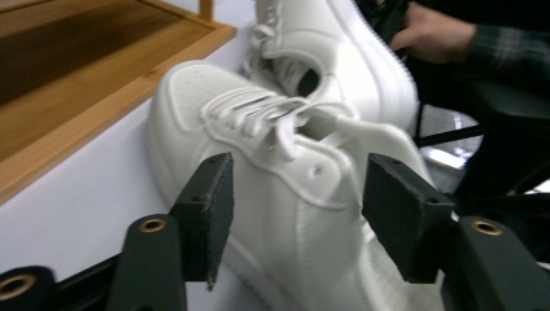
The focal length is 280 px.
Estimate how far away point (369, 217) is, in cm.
10.1
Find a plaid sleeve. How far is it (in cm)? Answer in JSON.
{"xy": [507, 49], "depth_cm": 37.5}
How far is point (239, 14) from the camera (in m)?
0.44
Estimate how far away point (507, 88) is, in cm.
38.0
